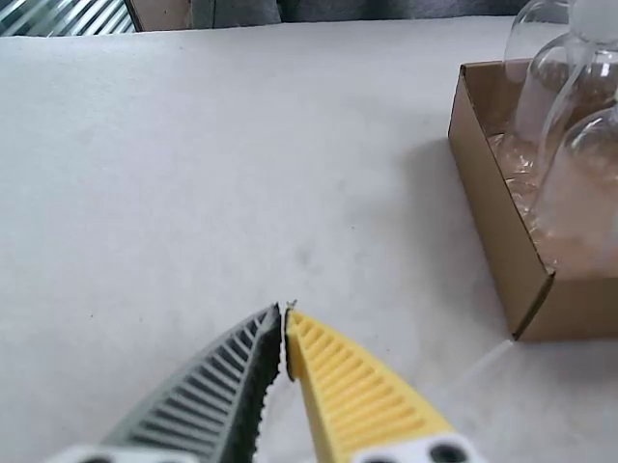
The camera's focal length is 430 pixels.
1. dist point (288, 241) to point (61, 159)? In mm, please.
233 millimeters.
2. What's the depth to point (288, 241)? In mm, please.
309 millimeters.
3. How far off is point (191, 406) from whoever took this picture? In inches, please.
3.7 inches.
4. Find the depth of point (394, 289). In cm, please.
27.7 centimeters.
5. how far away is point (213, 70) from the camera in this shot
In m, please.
0.471 meters.
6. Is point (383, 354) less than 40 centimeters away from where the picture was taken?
Yep.
